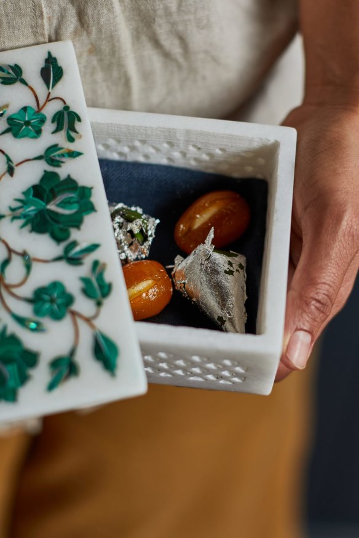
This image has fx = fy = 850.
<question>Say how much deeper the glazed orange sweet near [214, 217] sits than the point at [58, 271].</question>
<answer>5.7cm</answer>
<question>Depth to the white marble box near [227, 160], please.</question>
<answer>37.1cm</answer>
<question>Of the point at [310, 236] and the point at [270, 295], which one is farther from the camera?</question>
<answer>the point at [310, 236]</answer>
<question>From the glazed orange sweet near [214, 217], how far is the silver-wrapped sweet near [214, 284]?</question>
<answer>3.3cm</answer>
